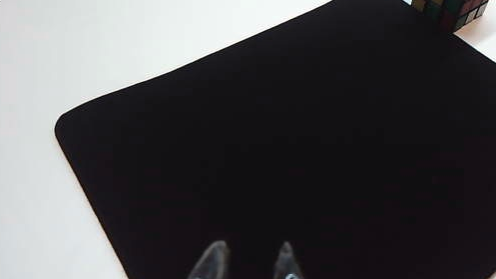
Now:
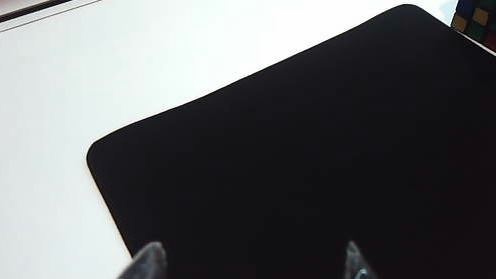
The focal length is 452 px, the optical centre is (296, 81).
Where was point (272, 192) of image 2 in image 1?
[235, 160]
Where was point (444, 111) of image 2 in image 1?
[400, 85]
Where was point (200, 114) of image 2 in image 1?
[167, 88]
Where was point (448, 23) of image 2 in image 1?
[409, 3]
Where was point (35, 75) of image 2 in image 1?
[4, 51]
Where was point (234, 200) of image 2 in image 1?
[198, 168]
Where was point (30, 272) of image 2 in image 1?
[1, 235]
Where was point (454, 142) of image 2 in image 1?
[407, 114]
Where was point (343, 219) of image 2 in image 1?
[301, 184]
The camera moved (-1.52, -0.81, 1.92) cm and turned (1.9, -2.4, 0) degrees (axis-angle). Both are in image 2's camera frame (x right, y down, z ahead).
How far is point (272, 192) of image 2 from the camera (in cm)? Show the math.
Same point in image 1: (235, 160)
Lens distortion: small
With the camera's turn undone = (235, 160) rotated by (-1.9, 2.4, 0) degrees = (254, 175)
Shift in x = 254 − 272 = -18 px
Pixels from centre = 254 − 296 = -42 px
Depth = (focal length × move right − pixels from centre × move ahead) / shift = (452 × (-1.52) − (-42) × 1.92) / (-18) = (-687.04 − (-80.64)) / (-18) = -606.4 / (-18) = 33.7 cm
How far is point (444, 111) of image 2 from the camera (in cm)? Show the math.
Same point in image 1: (400, 85)
Lens distortion: small
With the camera's turn undone = (400, 85) rotated by (-1.9, 2.4, 0) degrees = (420, 100)
Shift in x = 420 − 444 = -24 px
Pixels from centre = 420 − 296 = 124 px
Depth = (focal length × move right − pixels from centre × move ahead) / shift = (452 × (-1.52) − 124 × 1.92) / (-24) = (-687.04 − 238.08) / (-24) = -925.12 / (-24) = 38.5 cm
